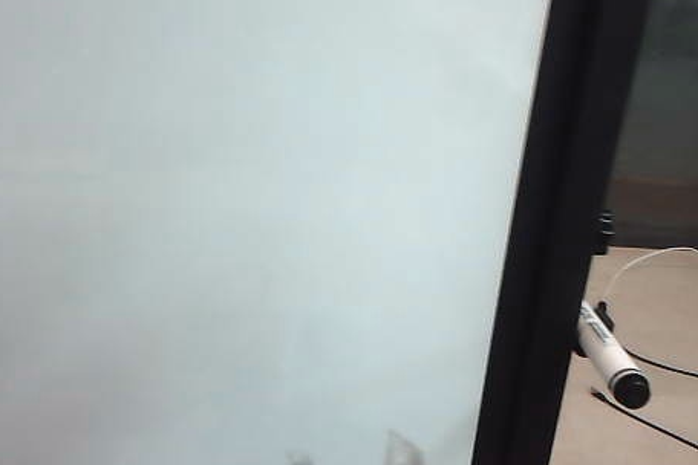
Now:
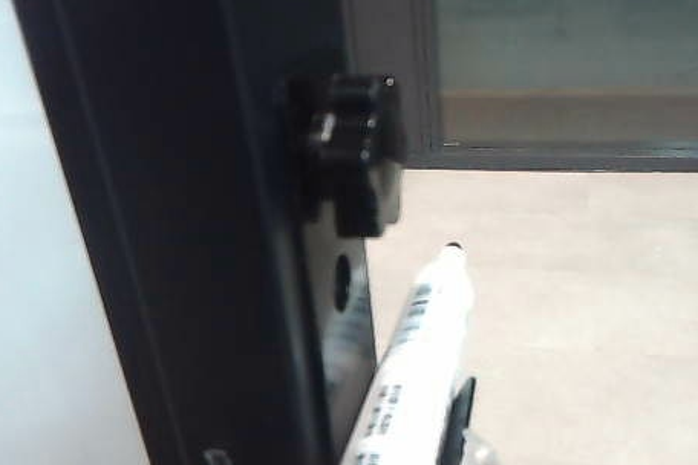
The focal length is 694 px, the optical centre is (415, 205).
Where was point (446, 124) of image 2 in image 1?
hidden
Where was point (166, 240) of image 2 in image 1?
[565, 243]
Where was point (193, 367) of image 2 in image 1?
[555, 284]
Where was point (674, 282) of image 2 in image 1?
hidden
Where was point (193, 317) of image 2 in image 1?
[562, 267]
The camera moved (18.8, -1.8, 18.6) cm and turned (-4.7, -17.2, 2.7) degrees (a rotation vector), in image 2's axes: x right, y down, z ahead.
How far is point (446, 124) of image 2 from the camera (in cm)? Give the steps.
In image 1: hidden, so can't triangulate
Depth ≈ 207.6 cm
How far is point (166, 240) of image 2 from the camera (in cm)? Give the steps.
In image 1: (565, 243)
Lens distortion: small
With the camera's turn undone = (565, 243) rotated by (4.7, 17.2, -2.7) degrees = (806, 173)
Shift in x = 806 - 166 = 640 px
Pixels from centre = 806 - 415 = 391 px
Depth = (focal length × move right - pixels from centre × move ahead) / shift = (694 × 18.8 - 391 × 18.6) / 640 = (13047.2 - 7272.6) / 640 = 5774.6 / 640 = 9.0 cm
